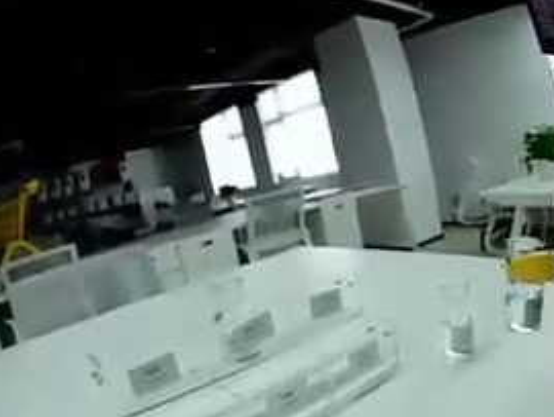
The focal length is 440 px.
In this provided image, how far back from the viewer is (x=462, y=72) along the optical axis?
16.117 ft

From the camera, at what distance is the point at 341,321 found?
1.707 ft

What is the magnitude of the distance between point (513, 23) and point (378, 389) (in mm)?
5241

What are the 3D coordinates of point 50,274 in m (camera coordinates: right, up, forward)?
(-0.633, -0.165, 1.091)

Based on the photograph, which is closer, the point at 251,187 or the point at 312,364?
the point at 312,364

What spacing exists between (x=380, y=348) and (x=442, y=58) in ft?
17.825

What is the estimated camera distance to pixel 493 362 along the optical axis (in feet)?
1.564

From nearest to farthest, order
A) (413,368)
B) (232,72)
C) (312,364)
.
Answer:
1. (312,364)
2. (413,368)
3. (232,72)

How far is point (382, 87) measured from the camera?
4440mm

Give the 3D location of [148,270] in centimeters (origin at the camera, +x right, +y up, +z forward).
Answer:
(-38.8, -18.2, 126.8)

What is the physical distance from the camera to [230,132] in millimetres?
5861

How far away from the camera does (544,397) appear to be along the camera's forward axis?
374 mm

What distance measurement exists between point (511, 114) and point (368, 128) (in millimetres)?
1821

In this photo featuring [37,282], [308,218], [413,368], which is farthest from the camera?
[308,218]

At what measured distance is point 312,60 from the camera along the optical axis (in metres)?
5.376

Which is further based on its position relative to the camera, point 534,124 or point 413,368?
point 534,124

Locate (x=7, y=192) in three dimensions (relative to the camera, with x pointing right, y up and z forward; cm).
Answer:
(-307.7, 33.5, 436.9)

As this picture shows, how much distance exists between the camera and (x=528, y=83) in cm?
428.9

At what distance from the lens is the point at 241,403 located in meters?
0.394

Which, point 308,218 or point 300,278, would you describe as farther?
point 308,218

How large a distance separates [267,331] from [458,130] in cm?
533.4

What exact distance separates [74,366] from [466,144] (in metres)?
5.297

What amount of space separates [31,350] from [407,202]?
13.541 ft
